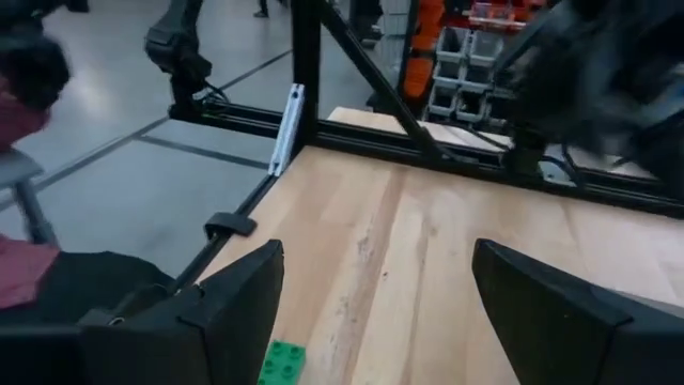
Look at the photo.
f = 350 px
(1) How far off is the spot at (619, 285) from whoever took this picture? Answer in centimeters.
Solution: 39.4 centimeters.
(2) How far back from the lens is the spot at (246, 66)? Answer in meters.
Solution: It's about 3.308 meters away.
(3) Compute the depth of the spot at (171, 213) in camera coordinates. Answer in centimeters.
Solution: About 167.3 centimeters.
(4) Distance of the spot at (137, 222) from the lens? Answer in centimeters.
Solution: That's 160.5 centimeters.
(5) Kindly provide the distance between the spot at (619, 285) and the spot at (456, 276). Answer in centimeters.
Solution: roughly 19.0 centimeters
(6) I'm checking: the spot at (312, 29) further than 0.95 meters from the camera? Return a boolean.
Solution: False
